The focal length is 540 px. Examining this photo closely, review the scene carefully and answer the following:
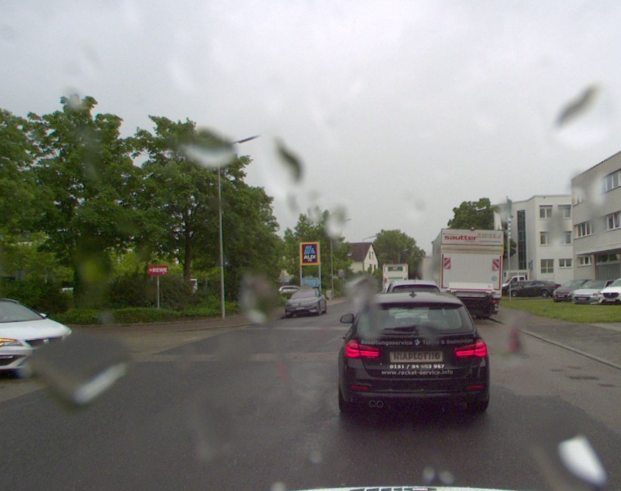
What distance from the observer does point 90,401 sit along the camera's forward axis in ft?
26.0

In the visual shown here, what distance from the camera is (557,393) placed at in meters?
7.10

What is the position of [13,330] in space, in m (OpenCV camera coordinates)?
(-5.33, 1.57, 10.76)

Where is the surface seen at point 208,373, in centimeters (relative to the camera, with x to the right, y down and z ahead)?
(-176, 227, 998)

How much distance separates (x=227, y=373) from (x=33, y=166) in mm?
18693

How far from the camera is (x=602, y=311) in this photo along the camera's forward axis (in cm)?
2034

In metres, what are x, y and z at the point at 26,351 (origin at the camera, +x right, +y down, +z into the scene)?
(-5.02, 1.92, 10.55)

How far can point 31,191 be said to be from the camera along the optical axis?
22.1m

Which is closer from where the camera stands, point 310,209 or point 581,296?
point 581,296

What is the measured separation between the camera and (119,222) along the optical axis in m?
25.0

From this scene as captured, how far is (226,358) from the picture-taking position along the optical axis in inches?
481

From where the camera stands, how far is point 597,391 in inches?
280

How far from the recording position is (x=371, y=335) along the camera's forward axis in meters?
5.84

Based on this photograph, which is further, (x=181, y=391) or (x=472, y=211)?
(x=472, y=211)

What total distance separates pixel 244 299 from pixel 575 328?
66.8 feet

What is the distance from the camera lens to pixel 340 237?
2792 inches

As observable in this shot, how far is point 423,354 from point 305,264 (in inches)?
2151

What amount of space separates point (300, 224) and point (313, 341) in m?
57.1

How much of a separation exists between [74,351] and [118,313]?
42.3 ft

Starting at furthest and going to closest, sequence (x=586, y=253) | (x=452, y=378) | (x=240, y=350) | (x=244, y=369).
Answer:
(x=586, y=253), (x=240, y=350), (x=244, y=369), (x=452, y=378)

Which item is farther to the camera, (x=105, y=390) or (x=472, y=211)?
(x=472, y=211)

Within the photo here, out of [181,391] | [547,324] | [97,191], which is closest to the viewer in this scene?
[181,391]

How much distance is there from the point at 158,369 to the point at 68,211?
729 inches
